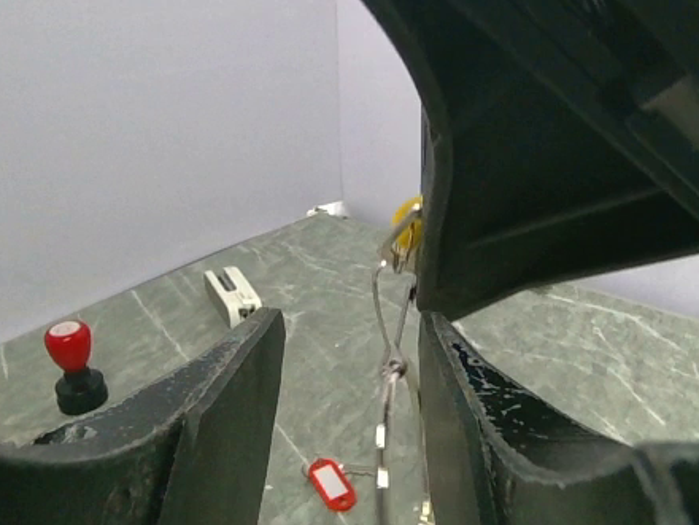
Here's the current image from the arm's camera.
If the yellowish key at x=409, y=225 were moved to exactly where the red-headed key at x=332, y=484 is, would it look bigger in the photo? no
If a sensor reports each object's distance from the lens in meters, which reading would be lower, the red-headed key at x=332, y=484 or the yellowish key at x=409, y=225? the yellowish key
